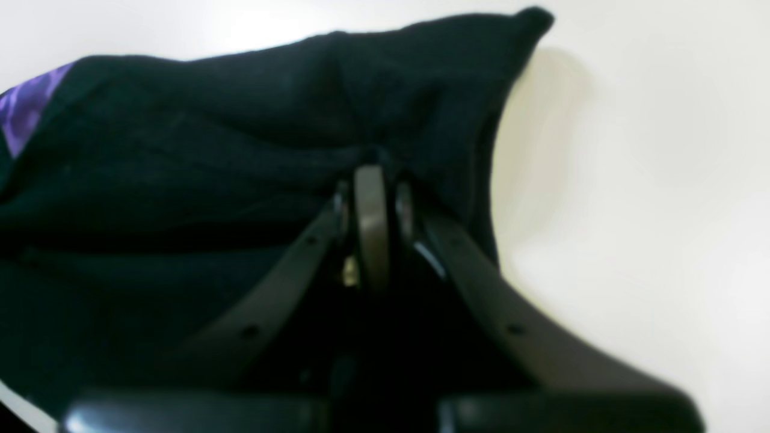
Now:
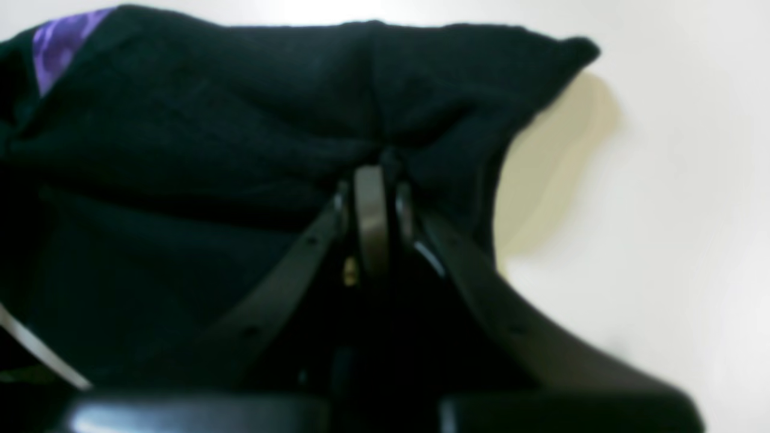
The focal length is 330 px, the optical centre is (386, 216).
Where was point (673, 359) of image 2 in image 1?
hidden
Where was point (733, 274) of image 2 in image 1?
[548, 243]
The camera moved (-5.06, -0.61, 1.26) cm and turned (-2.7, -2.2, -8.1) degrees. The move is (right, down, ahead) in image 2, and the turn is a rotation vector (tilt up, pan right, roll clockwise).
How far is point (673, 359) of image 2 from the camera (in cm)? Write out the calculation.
In image 1: hidden, so can't triangulate
Estimated depth ≈ 10.9 cm
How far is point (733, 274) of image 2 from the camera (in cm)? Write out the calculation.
In image 1: (548, 243)
Lens distortion: small
Without the rotation = (548, 243) rotated by (2.7, 2.2, 8.1) degrees = (559, 252)
Disparity in x = 559 − 733 = -174 px
Pixels from centre = 559 − 386 = 173 px
Depth = (focal length × move right − pixels from centre × move ahead) ÷ disparity = (330 × (-5.06) − 173 × 1.26) ÷ (-174) = (-1669.8 − 217.98) ÷ (-174) = -1887.78 ÷ (-174) = 10.8 cm
